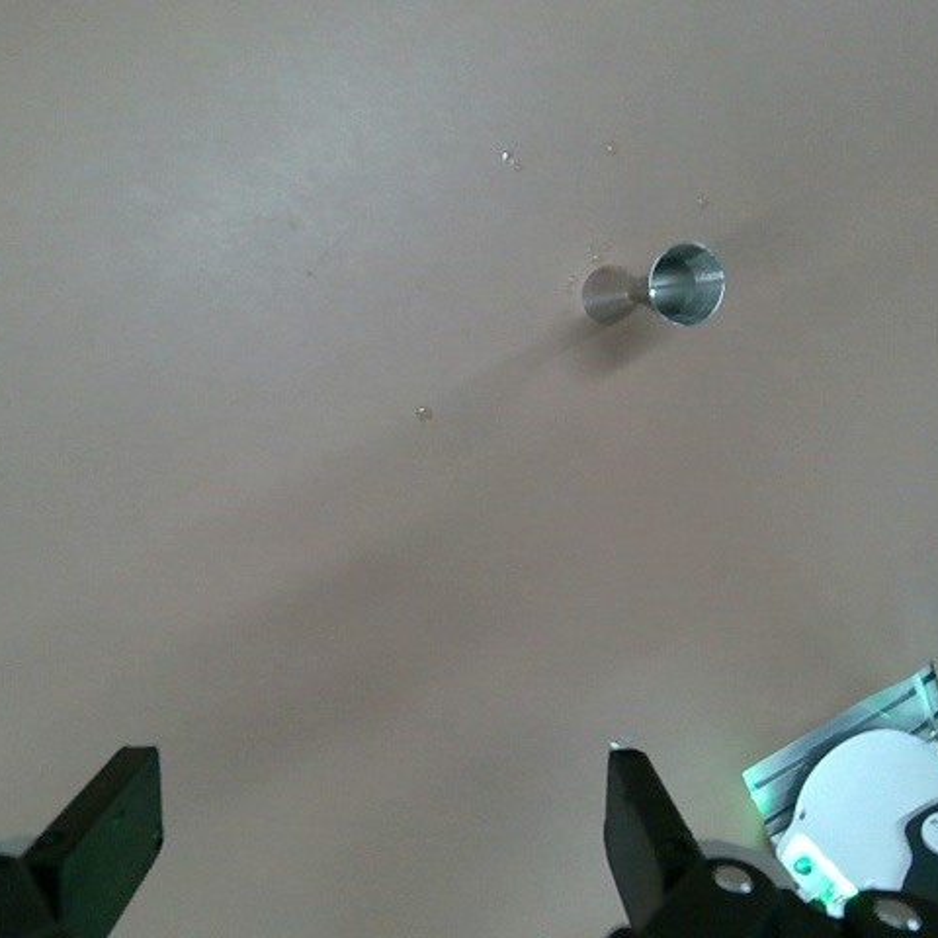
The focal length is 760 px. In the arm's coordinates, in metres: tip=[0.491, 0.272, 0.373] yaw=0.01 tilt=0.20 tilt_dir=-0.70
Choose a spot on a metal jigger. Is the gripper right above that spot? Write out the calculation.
Metal jigger: pixel (682, 288)
Going straight down, the gripper lands at: (336, 450)
Error right in the picture: about 0.203 m
Error up in the picture: about 0.105 m
Picture right, in the arm's axes = (cos(yaw), sin(yaw)) = (cos(0.01), sin(0.01)) = (1.000, 0.010)
Picture up, in the arm's axes = (-sin(yaw), cos(yaw)) = (-0.010, 1.000)
Move = error right * picture right + error up * picture up = 0.203 * (1.000, 0.010) + 0.105 * (-0.010, 1.000) = (0.202, 0.107) m
New position = tip + move = (0.491, 0.272) + (0.202, 0.107) = (0.693, 0.379) m
Length of the move = sqrt(0.202^2 + 0.107^2) = 0.229 m
Lined up (within 0.02 m)? 0.229 >= 0.02, so no
